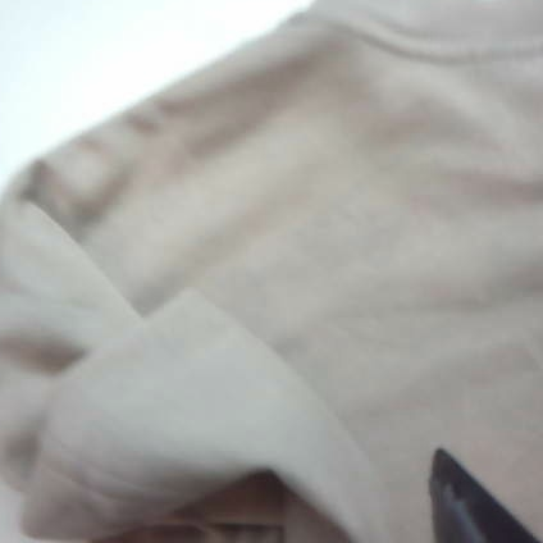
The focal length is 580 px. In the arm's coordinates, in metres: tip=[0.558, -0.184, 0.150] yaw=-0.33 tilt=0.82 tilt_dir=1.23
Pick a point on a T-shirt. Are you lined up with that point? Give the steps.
T-shirt: at (357, 249)
Going straight down, the gripper lands at: (212, 457)
Error right in the image ≈ 0.045 m
Error up in the image ≈ 0.067 m
Image right, in the arm's axes = (cos(yaw), sin(yaw)) = (cos(-0.33), sin(-0.33)) = (0.946, -0.324)
Image up, in the arm's axes = (-sin(yaw), cos(yaw)) = (0.324, 0.946)
Move = error right * image right + error up * image up = 0.045 * (0.946, -0.324) + 0.067 * (0.324, 0.946) = (0.064, 0.049) m
Target = tip + move = (0.558, -0.184) + (0.064, 0.049) = (0.622, -0.135) m
Length of the move = sqrt(0.064^2 + 0.049^2) = 0.081 m
Lined up (within 0.02 m)? 0.081 >= 0.02, so no
